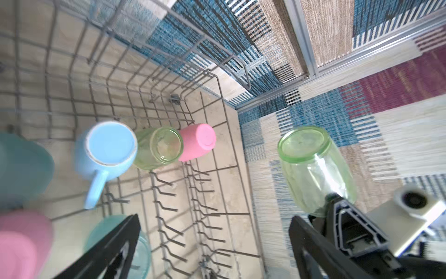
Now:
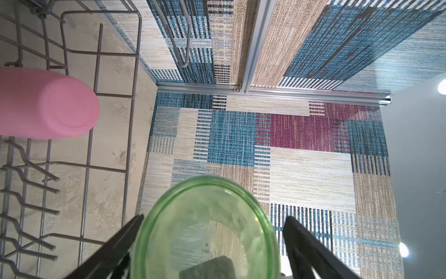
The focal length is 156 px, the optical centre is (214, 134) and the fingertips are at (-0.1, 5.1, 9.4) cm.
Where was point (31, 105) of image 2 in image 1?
[195, 140]
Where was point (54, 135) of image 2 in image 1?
[204, 151]
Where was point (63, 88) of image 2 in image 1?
[201, 128]
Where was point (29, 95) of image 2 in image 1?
[192, 138]
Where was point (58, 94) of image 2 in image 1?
[200, 132]
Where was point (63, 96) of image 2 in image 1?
[202, 132]
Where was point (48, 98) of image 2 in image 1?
[198, 136]
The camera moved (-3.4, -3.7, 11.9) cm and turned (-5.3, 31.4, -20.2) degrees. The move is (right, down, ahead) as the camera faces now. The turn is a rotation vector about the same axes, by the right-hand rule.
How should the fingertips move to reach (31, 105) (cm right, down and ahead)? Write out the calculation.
Match in image 1: (195, 140)
Lens distortion: small
Without the rotation = (195, 140) rotated by (5.3, -31.4, 20.2) degrees = (94, 98)
Parallax in x = 94 - 31 = 63 px
Pixels from centre = 94 - 214 = -120 px
Depth = (focal length * move right - pixels from centre * move ahead) / parallax = (156 * (-3.4) - (-120) * 11.9) / 63 = (-530.4 - (-1428)) / 63 = 897.6 / 63 = 14.2 cm
Right of the camera ≈ -16.7 cm
Down from the camera ≈ -2.5 cm
Offset = (right, down, depth) - fingertips = (-16.7, -2.5, 14.2) - (-0.1, 5.1, 9.4) = (-16.6, -7.6, 4.8) cm
Would the fingertips close on that exact spot? no
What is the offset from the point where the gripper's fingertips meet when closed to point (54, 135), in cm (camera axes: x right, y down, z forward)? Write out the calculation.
Match in image 1: (204, 151)
Lens distortion: small
Without the rotation = (204, 151) rotated by (5.3, -31.4, 20.2) degrees = (103, 116)
Parallax in x = 103 - 54 = 49 px
Pixels from centre = 103 - 214 = -111 px
Depth = (focal length * move right - pixels from centre * move ahead) / parallax = (156 * (-3.4) - (-111) * 11.9) / 49 = (-530.4 - (-1320.9)) / 49 = 790.5 / 49 = 16.1 cm
Right of the camera ≈ -16.4 cm
Down from the camera ≈ 0.0 cm
Offset = (right, down, depth) - fingertips = (-16.4, 0.0, 16.1) - (-0.1, 5.1, 9.4) = (-16.3, -5.1, 6.7) cm
Would the fingertips close on that exact spot? no
